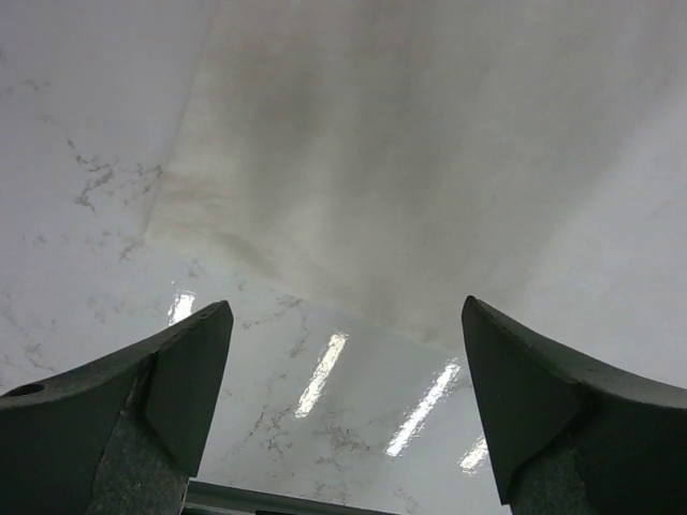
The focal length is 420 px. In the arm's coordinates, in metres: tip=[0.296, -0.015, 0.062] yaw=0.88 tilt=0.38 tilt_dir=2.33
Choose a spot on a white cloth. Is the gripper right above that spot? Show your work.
White cloth: at (392, 156)
Going straight down, the gripper lands at: (340, 243)
Offset right in the picture: about 0.022 m
Offset up in the picture: about 0.041 m
Picture right, in the arm's axes = (cos(yaw), sin(yaw)) = (cos(0.88), sin(0.88)) = (0.637, 0.771)
Picture up, in the arm's axes = (-sin(yaw), cos(yaw)) = (-0.771, 0.637)
Move = offset right * picture right + offset up * picture up = 0.022 * (0.637, 0.771) + 0.041 * (-0.771, 0.637) = (-0.018, 0.043) m
Target = tip + move = (0.296, -0.015) + (-0.018, 0.043) = (0.278, 0.028) m
Length of the move = sqrt((-0.018)^2 + 0.043^2) = 0.047 m
Lined up (within 0.02 m)? 0.047 >= 0.02, so no
